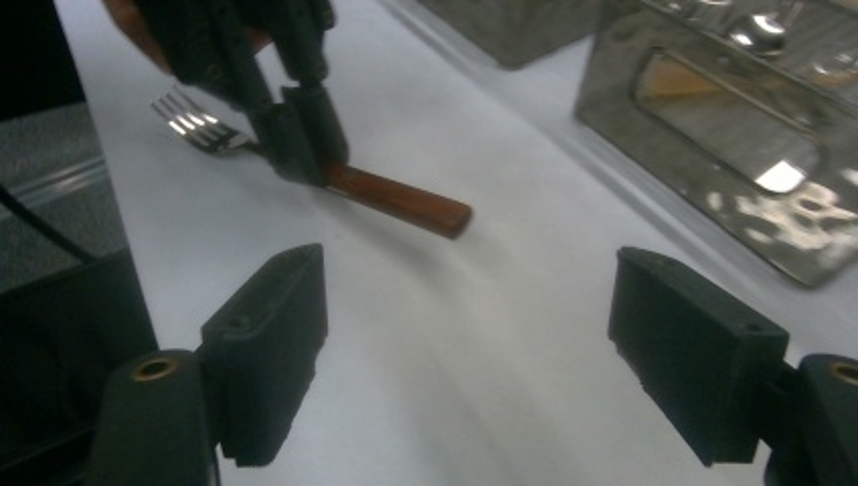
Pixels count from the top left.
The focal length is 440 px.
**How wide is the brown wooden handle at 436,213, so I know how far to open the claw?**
14 millimeters wide.

